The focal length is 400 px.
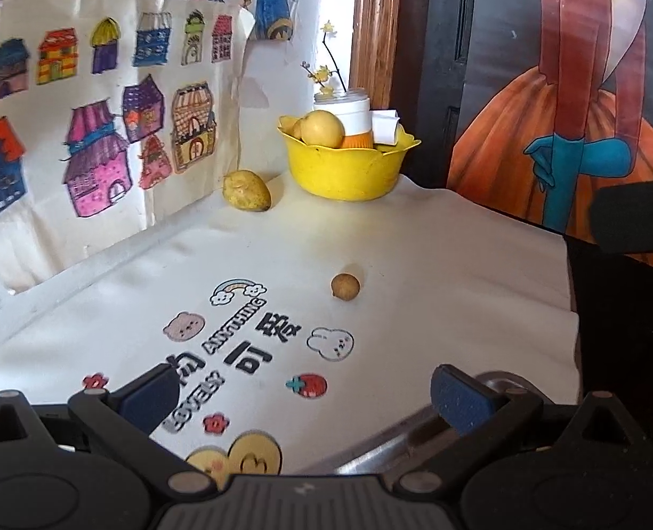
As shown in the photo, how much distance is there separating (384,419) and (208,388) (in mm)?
139

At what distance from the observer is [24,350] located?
28.0 cm

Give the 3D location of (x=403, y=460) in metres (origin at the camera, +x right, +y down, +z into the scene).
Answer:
(0.055, 0.135, 0.248)

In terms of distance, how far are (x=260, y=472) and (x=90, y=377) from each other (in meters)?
0.16

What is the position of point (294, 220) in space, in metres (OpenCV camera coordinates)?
(-0.044, -0.061, 0.540)

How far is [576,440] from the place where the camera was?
64 millimetres

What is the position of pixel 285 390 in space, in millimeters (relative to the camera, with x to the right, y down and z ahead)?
(-31, 98, 298)

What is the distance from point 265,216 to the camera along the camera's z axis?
1.774 feet

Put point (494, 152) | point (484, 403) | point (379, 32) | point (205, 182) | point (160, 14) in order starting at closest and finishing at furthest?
1. point (484, 403)
2. point (160, 14)
3. point (205, 182)
4. point (379, 32)
5. point (494, 152)

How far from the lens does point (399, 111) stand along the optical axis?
0.78 metres

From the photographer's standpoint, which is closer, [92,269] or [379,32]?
[92,269]

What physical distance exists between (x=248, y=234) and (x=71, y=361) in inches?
10.73

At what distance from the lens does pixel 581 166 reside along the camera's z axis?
0.72m

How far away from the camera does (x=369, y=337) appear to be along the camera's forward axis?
14.10 inches

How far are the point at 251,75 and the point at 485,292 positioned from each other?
431 millimetres

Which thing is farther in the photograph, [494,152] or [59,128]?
[494,152]

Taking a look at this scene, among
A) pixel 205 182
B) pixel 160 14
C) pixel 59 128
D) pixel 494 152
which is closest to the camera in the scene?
pixel 59 128

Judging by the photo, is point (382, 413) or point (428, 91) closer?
point (382, 413)

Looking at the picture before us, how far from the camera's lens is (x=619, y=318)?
82.0cm

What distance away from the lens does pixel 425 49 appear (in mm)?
760

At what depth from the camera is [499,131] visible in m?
0.78

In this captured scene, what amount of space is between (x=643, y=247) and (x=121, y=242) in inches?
17.65

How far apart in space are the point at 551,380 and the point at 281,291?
28.5cm
